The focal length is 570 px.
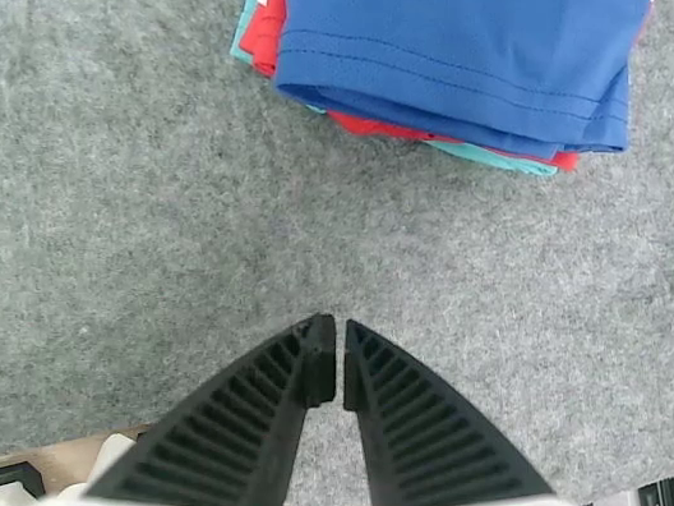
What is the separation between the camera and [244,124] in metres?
0.241

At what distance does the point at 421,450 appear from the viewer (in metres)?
0.095

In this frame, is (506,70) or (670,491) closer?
(506,70)

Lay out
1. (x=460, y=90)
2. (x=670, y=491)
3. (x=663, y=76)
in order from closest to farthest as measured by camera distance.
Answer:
1. (x=460, y=90)
2. (x=663, y=76)
3. (x=670, y=491)

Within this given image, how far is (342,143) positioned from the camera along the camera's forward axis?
250 mm

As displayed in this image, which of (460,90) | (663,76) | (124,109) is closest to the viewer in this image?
(460,90)

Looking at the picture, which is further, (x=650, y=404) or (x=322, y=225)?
(x=650, y=404)

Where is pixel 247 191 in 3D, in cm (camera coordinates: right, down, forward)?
(-3.8, -2.6, 24.4)

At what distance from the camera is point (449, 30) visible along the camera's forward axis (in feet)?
0.631

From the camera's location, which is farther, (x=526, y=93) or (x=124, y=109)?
(x=124, y=109)

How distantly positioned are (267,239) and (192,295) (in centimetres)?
3.8

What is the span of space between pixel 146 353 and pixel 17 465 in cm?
6.5

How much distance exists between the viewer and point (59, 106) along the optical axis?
227mm

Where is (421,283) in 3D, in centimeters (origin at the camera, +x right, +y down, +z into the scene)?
(3.9, 1.4, 26.4)

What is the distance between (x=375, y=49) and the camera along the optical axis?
0.611 feet

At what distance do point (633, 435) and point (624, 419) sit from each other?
1.1 centimetres

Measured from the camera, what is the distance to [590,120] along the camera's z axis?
0.693ft

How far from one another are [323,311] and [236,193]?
0.063 metres

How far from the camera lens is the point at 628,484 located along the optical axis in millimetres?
298

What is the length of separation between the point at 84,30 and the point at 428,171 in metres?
0.150

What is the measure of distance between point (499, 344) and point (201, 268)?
0.471 feet

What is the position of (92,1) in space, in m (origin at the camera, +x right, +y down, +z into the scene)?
(-0.093, -0.096, 0.225)

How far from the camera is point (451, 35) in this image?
0.632ft
